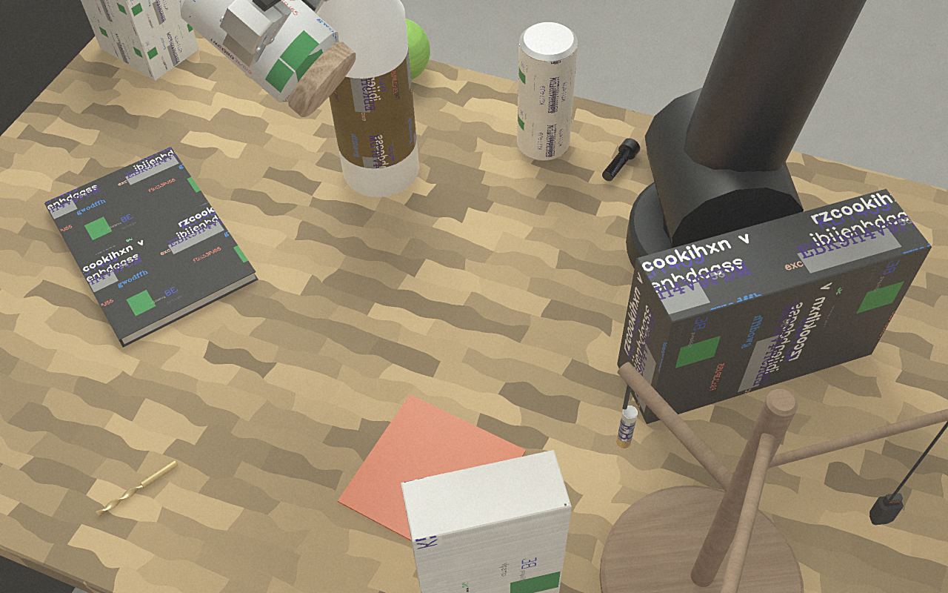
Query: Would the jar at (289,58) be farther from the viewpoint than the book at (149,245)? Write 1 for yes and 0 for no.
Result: 0
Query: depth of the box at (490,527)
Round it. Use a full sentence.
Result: The distance between the camera and the box at (490,527) comes out to 57 centimetres.
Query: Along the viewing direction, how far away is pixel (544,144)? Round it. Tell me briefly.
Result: In camera coordinates, pixel (544,144) has a depth of 96 centimetres.
